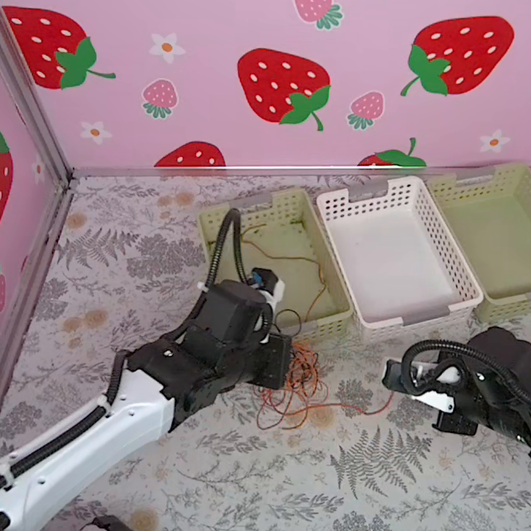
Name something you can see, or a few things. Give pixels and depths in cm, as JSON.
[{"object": "white perforated basket", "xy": [391, 251], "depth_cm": 109.0}]
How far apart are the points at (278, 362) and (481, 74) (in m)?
0.691
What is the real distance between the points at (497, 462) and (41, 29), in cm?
102.8
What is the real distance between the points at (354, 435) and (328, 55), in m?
0.657
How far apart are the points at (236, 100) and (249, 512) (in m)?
0.725
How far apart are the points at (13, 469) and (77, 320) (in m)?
0.597
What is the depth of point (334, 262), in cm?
99.1
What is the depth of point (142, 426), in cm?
53.1
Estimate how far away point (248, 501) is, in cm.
82.6
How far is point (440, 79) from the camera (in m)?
1.106
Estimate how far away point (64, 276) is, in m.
1.070
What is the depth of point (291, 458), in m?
0.865
